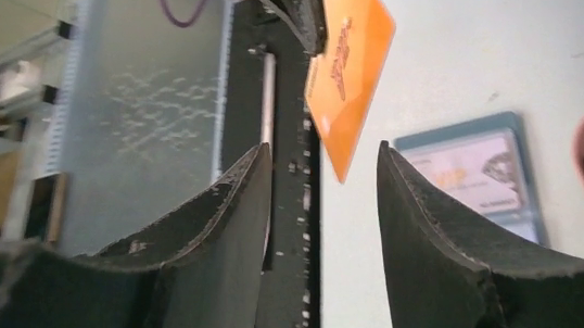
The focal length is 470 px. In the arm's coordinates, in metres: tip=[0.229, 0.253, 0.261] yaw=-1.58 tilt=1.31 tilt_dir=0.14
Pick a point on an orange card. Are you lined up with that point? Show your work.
Orange card: pixel (344, 73)
Going straight down, the gripper lands at: (492, 233)
Error right in the picture ≈ 0.000 m
Error up in the picture ≈ 0.036 m
Picture right, in the arm's axes = (cos(yaw), sin(yaw)) = (cos(-1.58), sin(-1.58)) = (-0.009, -1.000)
Picture up, in the arm's axes = (-sin(yaw), cos(yaw)) = (1.000, -0.009)
Move = error right × picture right + error up × picture up = 0.000 × (-0.009, -1.000) + 0.036 × (1.000, -0.009) = (0.036, 0.000) m
New position = tip + move = (0.229, 0.253) + (0.036, 0.000) = (0.265, 0.253) m
Length of the move = √(0.036² + 0.000²) = 0.036 m
Lined up (within 0.02 m)? 0.036 ≥ 0.02, so no
